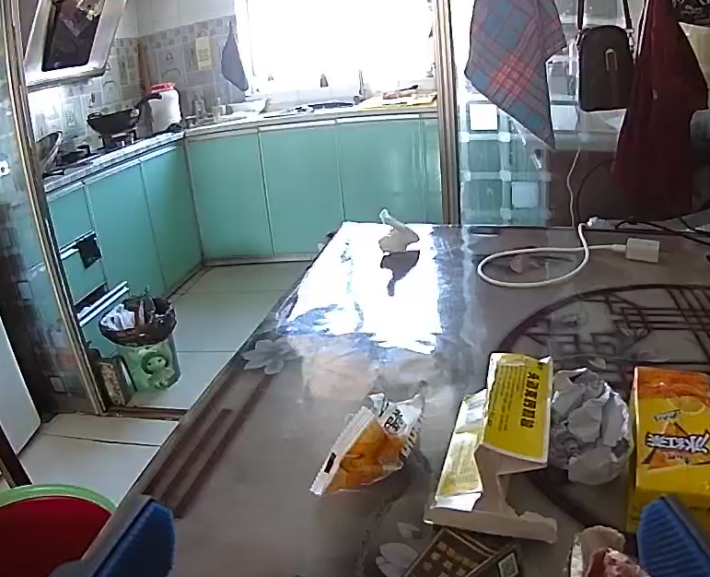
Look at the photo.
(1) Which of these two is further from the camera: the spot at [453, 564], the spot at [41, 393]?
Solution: the spot at [41, 393]
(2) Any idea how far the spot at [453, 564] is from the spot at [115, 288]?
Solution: 2.28 metres
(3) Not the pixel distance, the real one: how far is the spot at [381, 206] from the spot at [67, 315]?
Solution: 1.63 metres
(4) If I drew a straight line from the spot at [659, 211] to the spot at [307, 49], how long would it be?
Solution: 2.49 metres
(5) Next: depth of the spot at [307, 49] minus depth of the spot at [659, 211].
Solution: 1.96 metres
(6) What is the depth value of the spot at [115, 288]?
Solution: 2.26 metres
